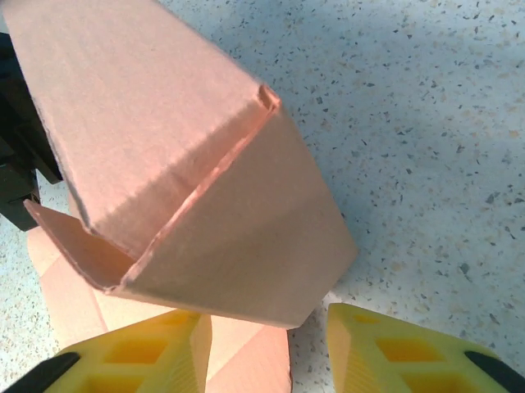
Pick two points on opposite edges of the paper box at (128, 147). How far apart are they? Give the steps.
True size ≈ 12.4 cm
Endpoints: (19, 63), (322, 296)
Apparent size = √((322 − 19)² + (296 − 63)²) = 382 px
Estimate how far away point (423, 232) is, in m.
0.143
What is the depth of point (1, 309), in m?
0.284
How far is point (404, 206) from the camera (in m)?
0.149
